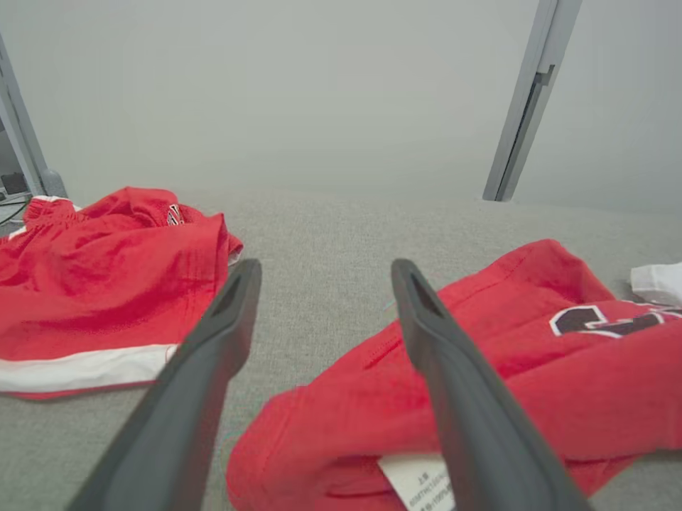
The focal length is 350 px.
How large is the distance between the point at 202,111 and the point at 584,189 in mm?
787

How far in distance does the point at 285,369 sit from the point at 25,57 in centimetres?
82.1

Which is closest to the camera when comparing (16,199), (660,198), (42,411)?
(42,411)

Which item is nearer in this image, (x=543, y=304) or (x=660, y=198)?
(x=543, y=304)

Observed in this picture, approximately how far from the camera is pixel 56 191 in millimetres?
763

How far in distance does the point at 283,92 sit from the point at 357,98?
137 mm

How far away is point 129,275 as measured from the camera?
242 mm

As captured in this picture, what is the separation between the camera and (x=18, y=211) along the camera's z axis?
0.989 metres

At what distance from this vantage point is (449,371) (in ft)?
0.232

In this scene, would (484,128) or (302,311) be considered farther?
(484,128)

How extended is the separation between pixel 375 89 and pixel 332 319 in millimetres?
517

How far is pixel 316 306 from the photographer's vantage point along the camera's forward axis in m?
0.252

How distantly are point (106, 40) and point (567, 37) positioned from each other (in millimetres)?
801

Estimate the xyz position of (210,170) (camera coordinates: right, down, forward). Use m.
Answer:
(-0.276, -0.180, 0.727)

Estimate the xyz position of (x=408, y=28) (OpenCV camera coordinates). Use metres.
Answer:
(0.112, -0.380, 0.564)

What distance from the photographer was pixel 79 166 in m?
0.735

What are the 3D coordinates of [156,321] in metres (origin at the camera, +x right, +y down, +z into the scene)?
(-0.123, 0.045, 0.230)

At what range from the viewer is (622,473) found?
0.559ft

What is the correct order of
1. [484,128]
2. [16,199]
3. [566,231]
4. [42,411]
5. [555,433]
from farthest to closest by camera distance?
[16,199] → [484,128] → [566,231] → [42,411] → [555,433]

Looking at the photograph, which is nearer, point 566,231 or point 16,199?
point 566,231

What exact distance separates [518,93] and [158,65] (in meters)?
0.656

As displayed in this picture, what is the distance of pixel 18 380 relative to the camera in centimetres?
18.1

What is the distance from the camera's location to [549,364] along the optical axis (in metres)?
0.156
